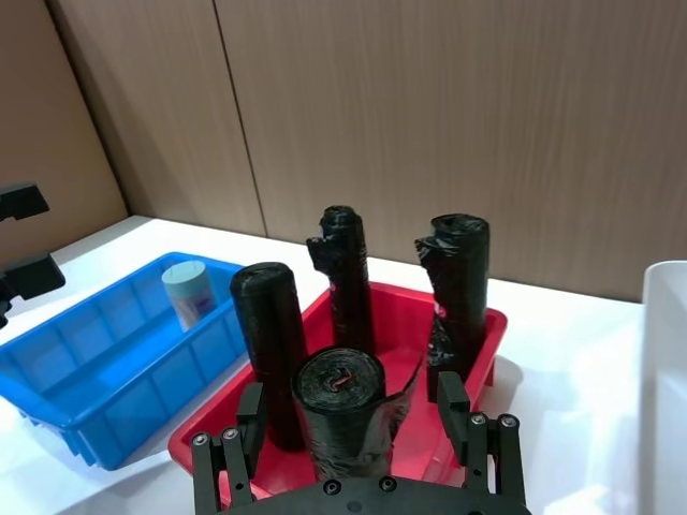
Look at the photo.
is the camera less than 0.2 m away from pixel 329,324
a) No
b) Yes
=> a
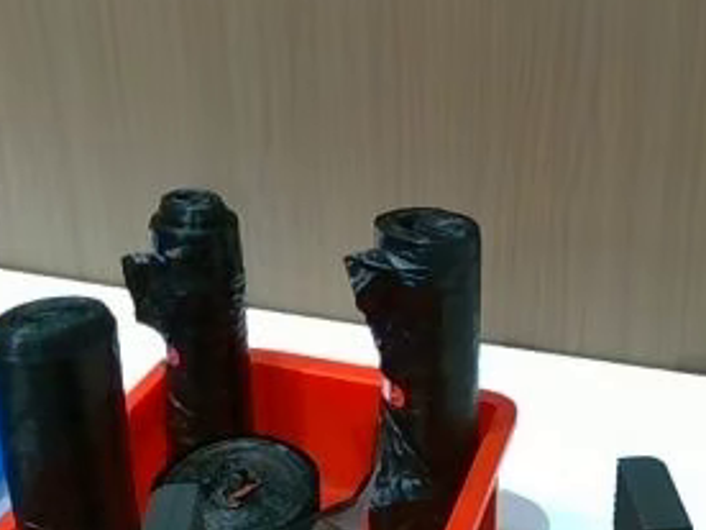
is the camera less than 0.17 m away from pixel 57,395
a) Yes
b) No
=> b
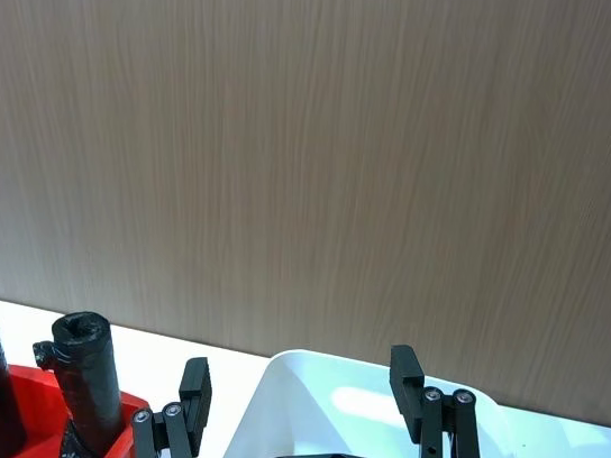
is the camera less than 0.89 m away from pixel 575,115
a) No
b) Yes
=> b
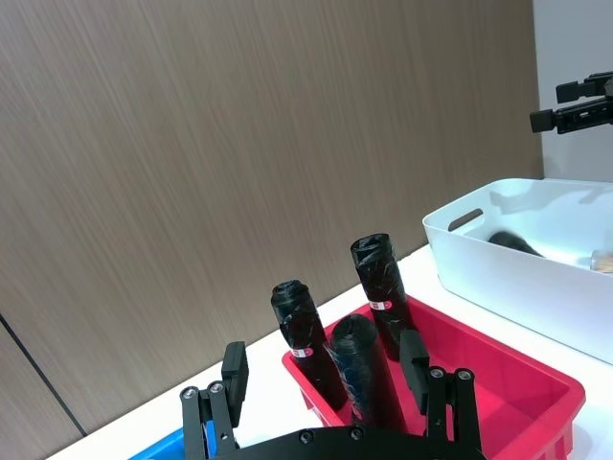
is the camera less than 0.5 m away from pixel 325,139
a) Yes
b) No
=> b
